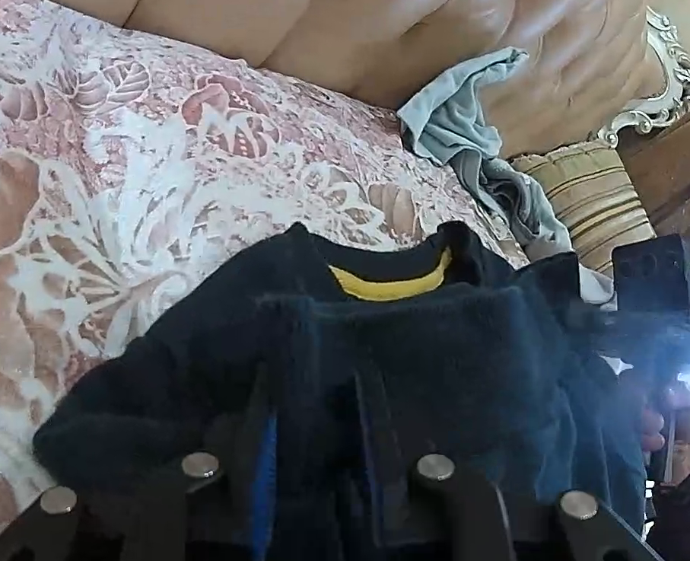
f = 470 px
The actual distance between pixel (83,317) and pixel (26,358) is close to 0.025 meters.
Of pixel (375,400) and pixel (256,208), the one farther from the camera is pixel (256,208).
The real-world distance between pixel (109,158) and pixel (360,85) is approximately 0.347 meters.
From where the picture was taken, pixel (83,317) is about 0.130 meters away.
From the camera's viewpoint, the farther of pixel (109,158) and pixel (566,120) is pixel (566,120).
Seen from the camera, of pixel (360,85) and pixel (26,358) the further one is pixel (360,85).
